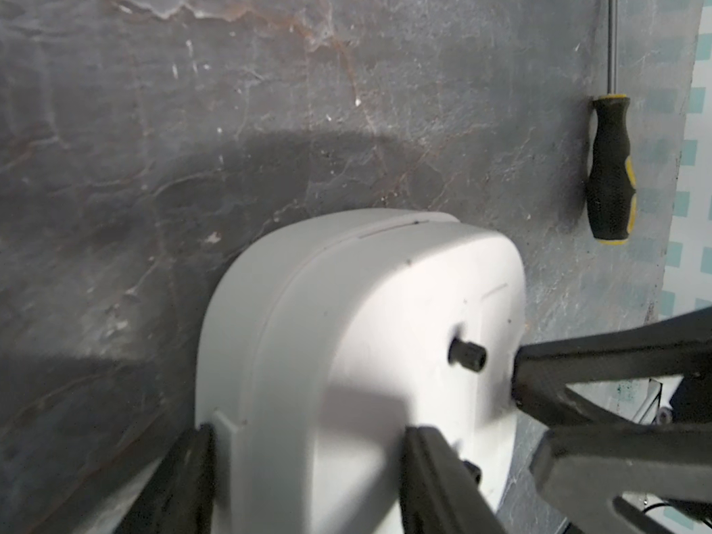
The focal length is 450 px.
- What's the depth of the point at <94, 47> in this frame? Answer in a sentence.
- The camera sees the point at <94, 47> at a depth of 0.071 m.
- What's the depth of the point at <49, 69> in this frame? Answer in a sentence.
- The camera sees the point at <49, 69> at a depth of 0.067 m.
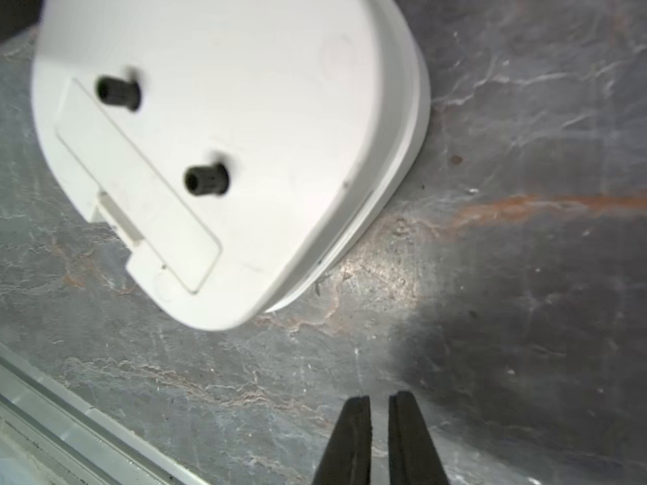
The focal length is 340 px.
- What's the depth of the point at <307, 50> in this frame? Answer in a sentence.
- The camera sees the point at <307, 50> at a depth of 0.068 m.
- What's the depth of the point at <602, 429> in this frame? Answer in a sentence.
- The camera sees the point at <602, 429> at a depth of 0.087 m.
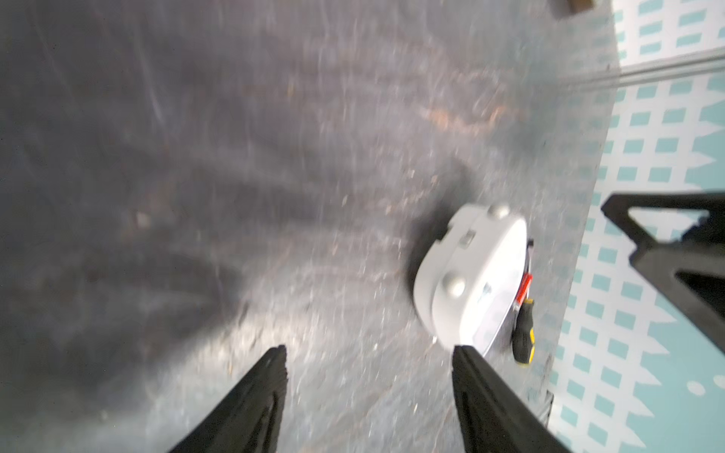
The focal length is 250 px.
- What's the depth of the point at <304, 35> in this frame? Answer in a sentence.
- The camera sees the point at <304, 35> at a depth of 0.104 m.
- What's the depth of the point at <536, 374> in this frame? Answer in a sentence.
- The camera sees the point at <536, 374> at a depth of 0.476 m.
